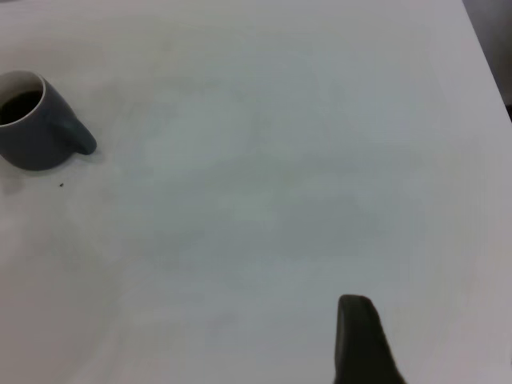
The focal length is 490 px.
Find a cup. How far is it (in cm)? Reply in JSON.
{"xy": [32, 128], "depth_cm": 51.5}
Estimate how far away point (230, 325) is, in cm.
47.0
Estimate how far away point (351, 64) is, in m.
0.622
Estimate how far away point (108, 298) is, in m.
0.492
